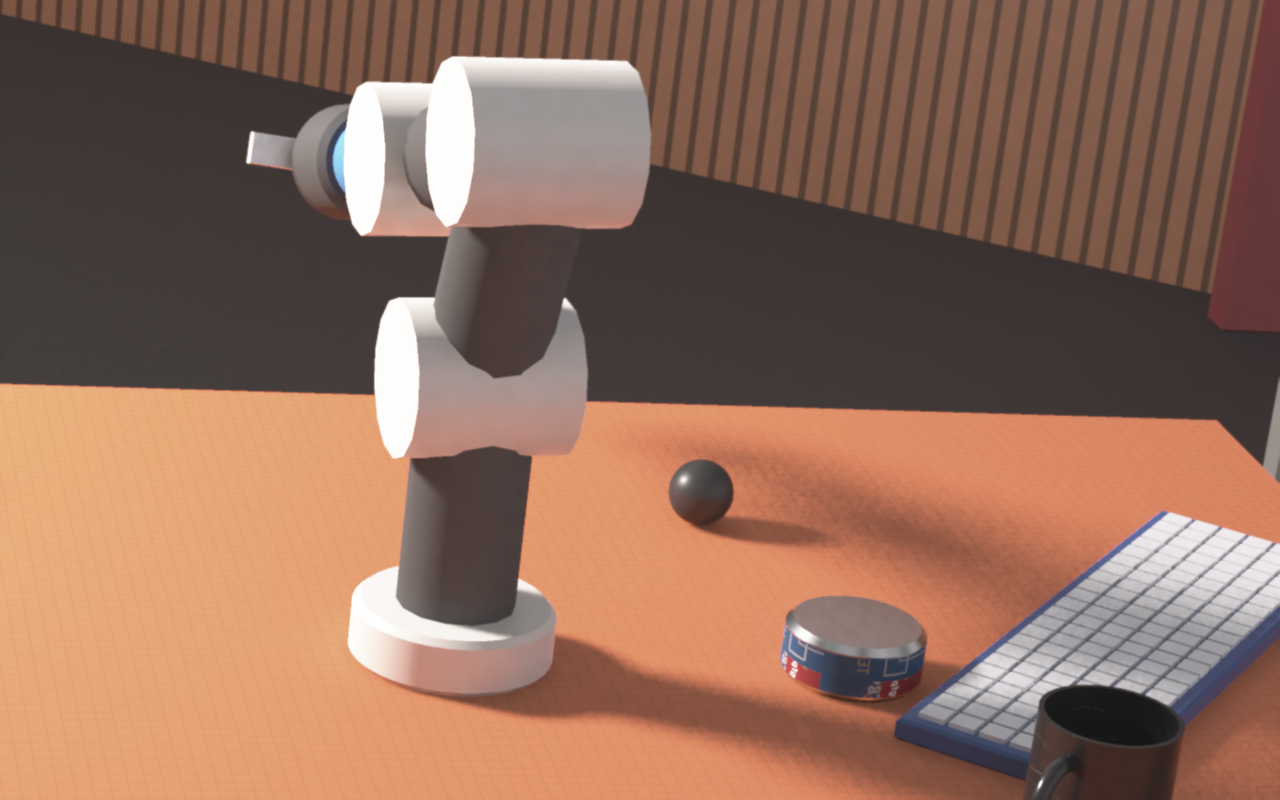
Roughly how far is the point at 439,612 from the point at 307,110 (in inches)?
156.90

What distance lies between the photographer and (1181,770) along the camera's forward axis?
7.080 feet

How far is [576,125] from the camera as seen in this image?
198.9cm

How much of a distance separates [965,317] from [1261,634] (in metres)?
3.136

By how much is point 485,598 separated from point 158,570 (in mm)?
231

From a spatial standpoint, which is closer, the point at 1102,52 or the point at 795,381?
the point at 795,381

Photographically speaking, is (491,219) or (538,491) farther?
(538,491)

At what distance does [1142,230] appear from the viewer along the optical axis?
5715mm

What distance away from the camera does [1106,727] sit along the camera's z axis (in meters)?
2.068

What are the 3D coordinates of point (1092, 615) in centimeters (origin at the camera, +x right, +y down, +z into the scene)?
(28.1, 13.4, 231.7)

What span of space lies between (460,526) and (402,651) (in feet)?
0.260

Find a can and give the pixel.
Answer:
[853, 649]

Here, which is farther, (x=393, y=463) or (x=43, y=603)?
(x=393, y=463)

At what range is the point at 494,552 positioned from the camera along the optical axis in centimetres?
213.6

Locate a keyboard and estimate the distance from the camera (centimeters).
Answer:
(1115, 631), 229.7 centimeters

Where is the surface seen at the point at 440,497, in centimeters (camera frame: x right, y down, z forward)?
(-11.3, 5.5, 212.1)

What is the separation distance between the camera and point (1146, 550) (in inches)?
95.72

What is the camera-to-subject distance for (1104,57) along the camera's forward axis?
5.662 metres

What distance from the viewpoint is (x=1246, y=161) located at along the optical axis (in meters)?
5.457
